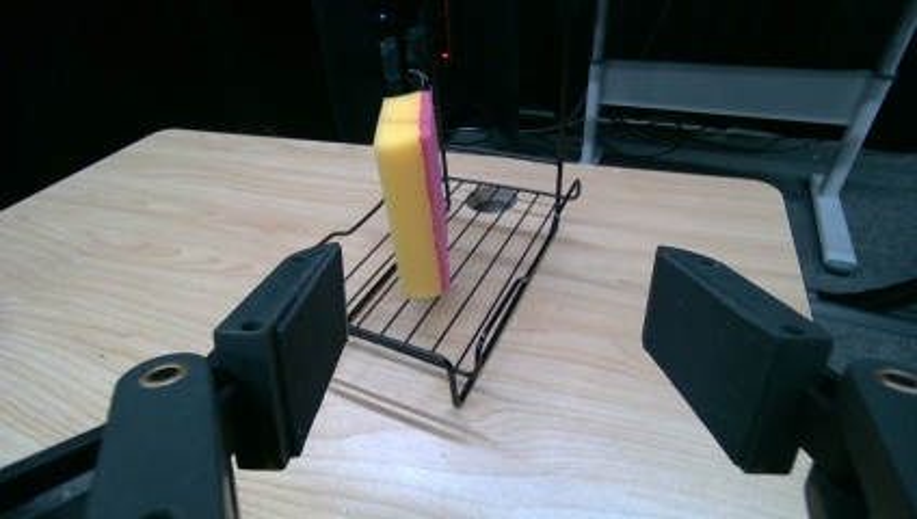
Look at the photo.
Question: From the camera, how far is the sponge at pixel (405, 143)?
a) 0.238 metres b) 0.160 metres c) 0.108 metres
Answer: a

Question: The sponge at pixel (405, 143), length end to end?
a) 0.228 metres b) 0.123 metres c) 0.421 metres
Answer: b

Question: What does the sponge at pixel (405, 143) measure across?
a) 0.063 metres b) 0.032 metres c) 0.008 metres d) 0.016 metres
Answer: b

